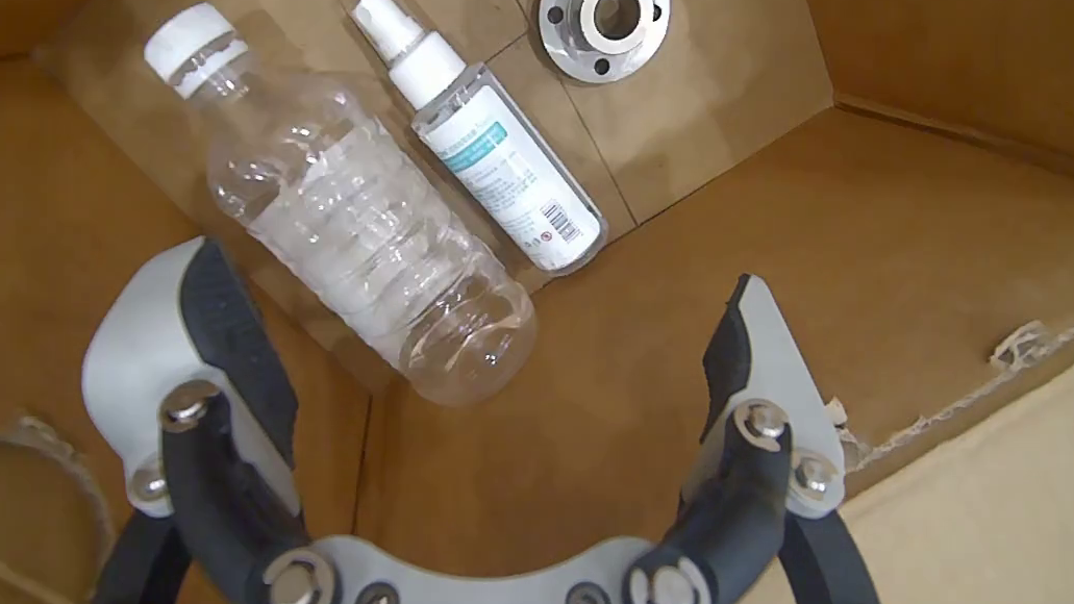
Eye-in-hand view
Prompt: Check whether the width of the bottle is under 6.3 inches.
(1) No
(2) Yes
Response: 2

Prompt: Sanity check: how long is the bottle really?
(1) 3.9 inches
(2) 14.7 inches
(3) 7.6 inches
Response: 3

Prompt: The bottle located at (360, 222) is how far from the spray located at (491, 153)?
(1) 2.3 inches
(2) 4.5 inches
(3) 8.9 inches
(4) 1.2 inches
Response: 1

